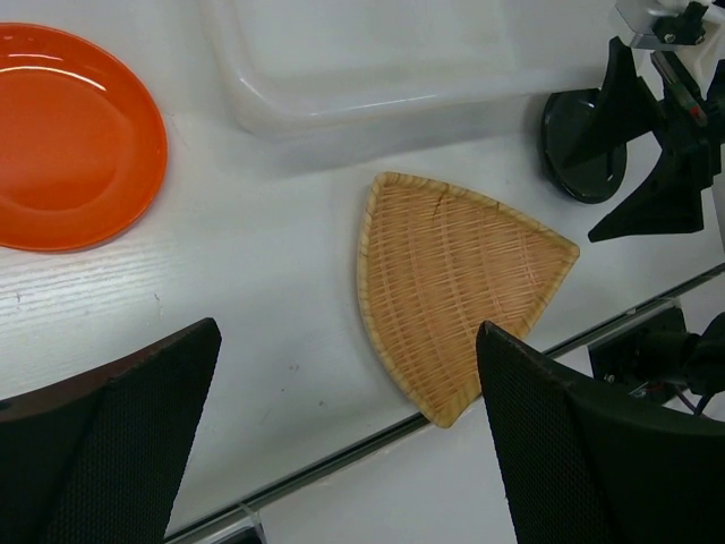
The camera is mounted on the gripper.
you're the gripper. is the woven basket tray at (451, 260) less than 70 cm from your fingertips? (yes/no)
yes
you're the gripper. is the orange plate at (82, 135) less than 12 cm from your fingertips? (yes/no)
no
